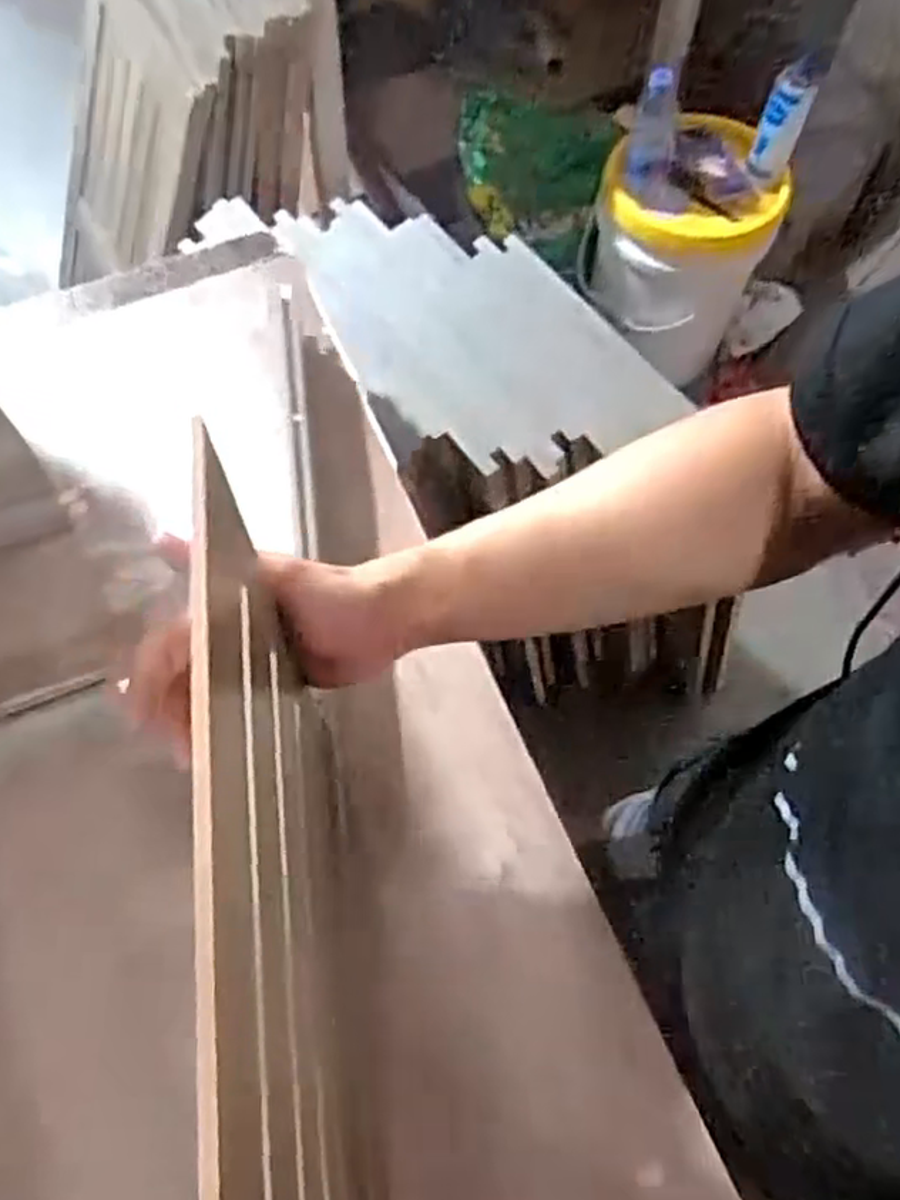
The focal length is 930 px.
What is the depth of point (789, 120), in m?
1.412
